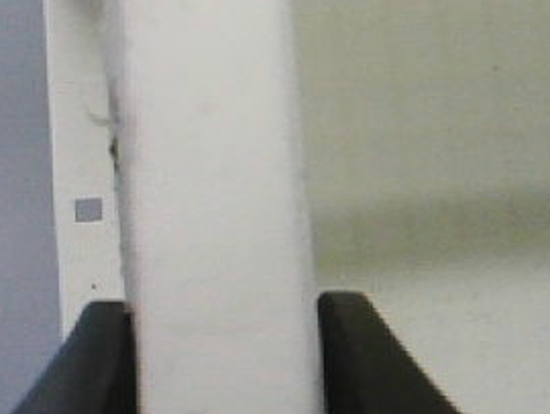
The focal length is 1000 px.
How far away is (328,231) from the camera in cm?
33.9

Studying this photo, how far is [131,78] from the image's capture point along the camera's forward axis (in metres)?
0.095

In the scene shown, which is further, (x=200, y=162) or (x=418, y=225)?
(x=418, y=225)

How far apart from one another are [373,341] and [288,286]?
0.054 ft

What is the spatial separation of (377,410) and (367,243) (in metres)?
0.243

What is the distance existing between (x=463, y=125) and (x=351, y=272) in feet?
0.231

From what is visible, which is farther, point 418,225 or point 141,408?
point 418,225

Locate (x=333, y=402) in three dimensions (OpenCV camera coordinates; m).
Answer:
(0.006, 0.020, 0.106)

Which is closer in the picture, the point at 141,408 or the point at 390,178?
the point at 141,408

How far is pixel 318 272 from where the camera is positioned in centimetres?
34.2

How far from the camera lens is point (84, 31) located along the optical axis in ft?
1.332

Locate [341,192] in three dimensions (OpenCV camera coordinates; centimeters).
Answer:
(2.2, -0.5, 33.4)

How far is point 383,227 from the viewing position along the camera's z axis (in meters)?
0.339

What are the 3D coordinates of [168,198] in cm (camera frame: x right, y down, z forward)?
(-1.0, -0.1, 9.3)

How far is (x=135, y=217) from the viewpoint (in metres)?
0.093

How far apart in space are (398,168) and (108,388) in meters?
0.254

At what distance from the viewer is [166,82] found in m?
0.096

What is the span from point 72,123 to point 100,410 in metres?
0.327

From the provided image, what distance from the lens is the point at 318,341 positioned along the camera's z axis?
10.6cm

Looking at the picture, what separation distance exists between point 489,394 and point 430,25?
122 millimetres

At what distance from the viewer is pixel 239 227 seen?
0.310 feet
